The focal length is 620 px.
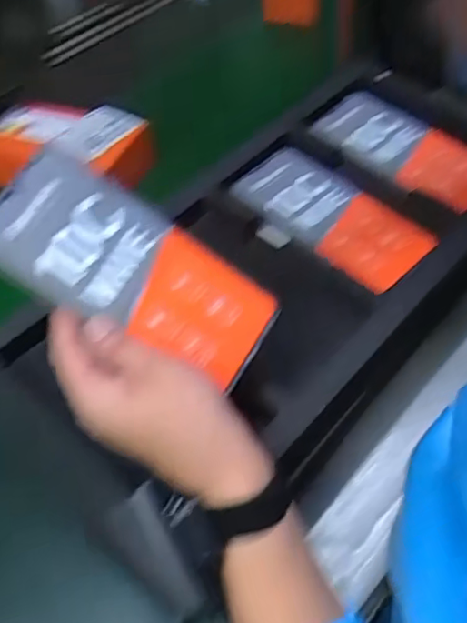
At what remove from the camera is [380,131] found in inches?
22.86

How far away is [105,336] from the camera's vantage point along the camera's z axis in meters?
0.349

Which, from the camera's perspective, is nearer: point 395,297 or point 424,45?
point 395,297

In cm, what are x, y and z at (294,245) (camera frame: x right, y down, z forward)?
(5.1, -5.5, 52.0)

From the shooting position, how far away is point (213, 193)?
21.09 inches

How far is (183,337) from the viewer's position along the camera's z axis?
373 millimetres

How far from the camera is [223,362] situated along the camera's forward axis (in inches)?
14.89

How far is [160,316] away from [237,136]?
27.78 inches

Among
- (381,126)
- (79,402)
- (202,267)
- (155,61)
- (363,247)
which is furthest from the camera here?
(155,61)

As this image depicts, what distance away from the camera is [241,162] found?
55.4 cm

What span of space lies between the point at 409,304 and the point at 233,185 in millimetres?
186

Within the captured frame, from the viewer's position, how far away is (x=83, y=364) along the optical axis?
34.6 cm

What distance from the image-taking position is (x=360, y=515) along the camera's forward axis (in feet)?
1.631

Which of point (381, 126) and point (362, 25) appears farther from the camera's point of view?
point (362, 25)

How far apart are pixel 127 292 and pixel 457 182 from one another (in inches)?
13.13

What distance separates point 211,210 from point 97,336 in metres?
0.215

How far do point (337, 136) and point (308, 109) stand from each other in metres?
0.038

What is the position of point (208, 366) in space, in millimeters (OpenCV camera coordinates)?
(-15, 34, 375)

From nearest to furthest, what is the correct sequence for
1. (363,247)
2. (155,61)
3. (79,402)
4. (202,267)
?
1. (79,402)
2. (202,267)
3. (363,247)
4. (155,61)

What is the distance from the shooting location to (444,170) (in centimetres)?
55.9

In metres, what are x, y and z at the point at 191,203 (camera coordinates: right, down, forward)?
(-0.035, -0.090, 0.526)

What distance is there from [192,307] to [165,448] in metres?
0.091

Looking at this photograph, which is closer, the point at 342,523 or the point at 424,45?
the point at 342,523
